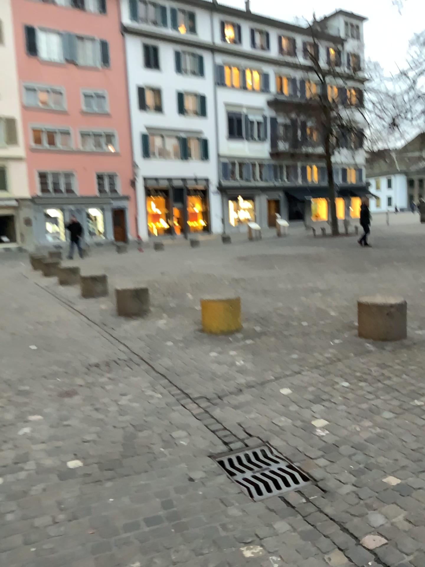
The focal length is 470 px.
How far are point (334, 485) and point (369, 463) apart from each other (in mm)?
290

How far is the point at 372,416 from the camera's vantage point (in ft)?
10.2

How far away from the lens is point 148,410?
11.2 ft

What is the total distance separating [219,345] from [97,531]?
2.86m

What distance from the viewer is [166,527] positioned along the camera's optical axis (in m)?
2.09

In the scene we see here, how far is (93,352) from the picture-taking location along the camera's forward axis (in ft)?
16.0

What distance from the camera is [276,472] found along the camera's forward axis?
2561 millimetres

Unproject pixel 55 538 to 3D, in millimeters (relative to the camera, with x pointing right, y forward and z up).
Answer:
(-675, 2037, -1127)

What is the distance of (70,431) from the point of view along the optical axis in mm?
3070

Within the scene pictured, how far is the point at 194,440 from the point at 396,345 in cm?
246

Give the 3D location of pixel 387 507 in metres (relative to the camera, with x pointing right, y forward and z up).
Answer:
(0.81, 2.17, -1.06)

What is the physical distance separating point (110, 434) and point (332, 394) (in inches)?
64.1

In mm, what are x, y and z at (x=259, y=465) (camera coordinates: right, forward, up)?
(266, 2641, -1052)

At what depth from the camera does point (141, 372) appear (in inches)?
169

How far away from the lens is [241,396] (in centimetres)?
361

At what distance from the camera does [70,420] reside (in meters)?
3.24
